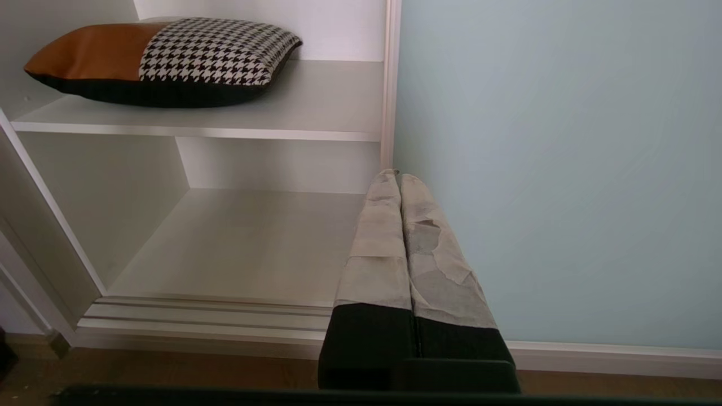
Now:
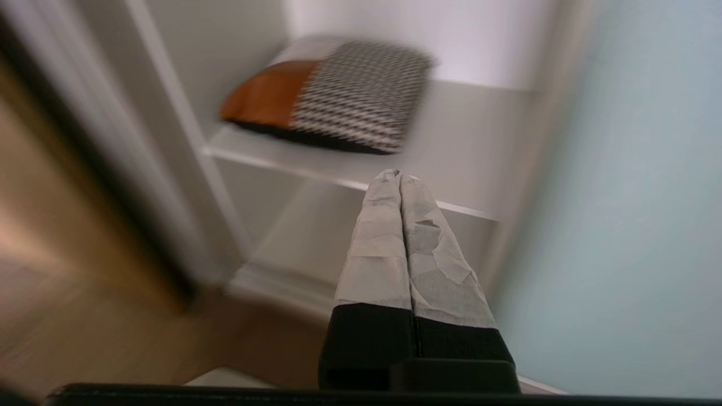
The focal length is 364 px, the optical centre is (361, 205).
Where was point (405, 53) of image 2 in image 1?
[267, 25]
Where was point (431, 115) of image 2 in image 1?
[303, 77]
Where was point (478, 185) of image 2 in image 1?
[360, 112]
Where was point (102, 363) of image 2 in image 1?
out of view
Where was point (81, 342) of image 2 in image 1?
out of view
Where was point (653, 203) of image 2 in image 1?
[523, 39]
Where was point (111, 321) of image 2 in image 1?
out of view
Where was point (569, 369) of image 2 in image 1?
[495, 307]
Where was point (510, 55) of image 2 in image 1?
[369, 18]
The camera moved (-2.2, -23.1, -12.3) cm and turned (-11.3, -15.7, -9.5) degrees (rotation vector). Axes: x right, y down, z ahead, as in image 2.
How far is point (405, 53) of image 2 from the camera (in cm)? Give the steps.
Match in image 1: (267, 25)
Lens distortion: small
Corrected for the turn = (267, 25) rotated by (11.3, 15.7, 9.5) degrees = (404, -76)
Disparity in y = -76 − 53 = -129 px
Pixels from centre = -76 − 205 = -281 px
Depth = (focal length × move down − pixels from centre × move ahead) ÷ disparity = (364 × (-23.1) − (-281) × (-12.3)) ÷ (-129) = (-8408.4 − 3456.3) ÷ (-129) = -11864.7 ÷ (-129) = 92.0 cm
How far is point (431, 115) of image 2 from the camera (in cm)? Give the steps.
Match in image 1: (303, 77)
Lens distortion: small
Corrected for the turn = (303, 77) rotated by (11.3, 15.7, 9.5) degrees = (433, -12)
Disparity in y = -12 − 115 = -127 px
Pixels from centre = -12 − 205 = -217 px
Depth = (focal length × move down − pixels from centre × move ahead) ÷ disparity = (364 × (-23.1) − (-217) × (-12.3)) ÷ (-127) = (-8408.4 − 2669.1) ÷ (-127) = -11077.5 ÷ (-127) = 87.2 cm
